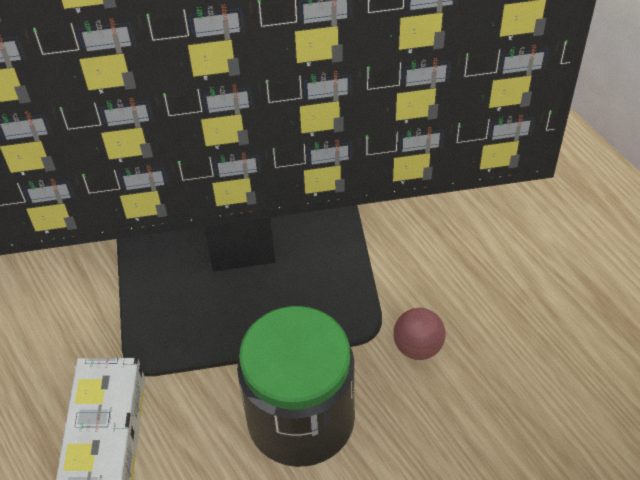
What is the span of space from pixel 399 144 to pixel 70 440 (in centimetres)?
33.5

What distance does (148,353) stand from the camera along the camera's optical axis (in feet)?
2.774

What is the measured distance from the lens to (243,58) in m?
0.685

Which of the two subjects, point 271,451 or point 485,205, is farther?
point 485,205

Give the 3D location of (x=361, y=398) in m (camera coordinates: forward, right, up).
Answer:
(0.827, 0.034, -0.128)

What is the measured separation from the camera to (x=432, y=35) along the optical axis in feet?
2.281

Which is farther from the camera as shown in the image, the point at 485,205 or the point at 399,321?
the point at 485,205

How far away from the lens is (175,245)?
911mm

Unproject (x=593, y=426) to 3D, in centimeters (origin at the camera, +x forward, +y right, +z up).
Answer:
(80.6, 21.6, -14.7)

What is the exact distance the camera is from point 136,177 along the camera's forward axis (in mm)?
764

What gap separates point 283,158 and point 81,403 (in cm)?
24.5

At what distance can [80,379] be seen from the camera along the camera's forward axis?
0.802m

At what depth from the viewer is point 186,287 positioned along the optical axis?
88.4 cm

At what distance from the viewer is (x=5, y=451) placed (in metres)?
0.808

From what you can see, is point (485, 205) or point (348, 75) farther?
point (485, 205)

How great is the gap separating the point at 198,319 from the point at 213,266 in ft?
0.166

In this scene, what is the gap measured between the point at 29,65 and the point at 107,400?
0.271m
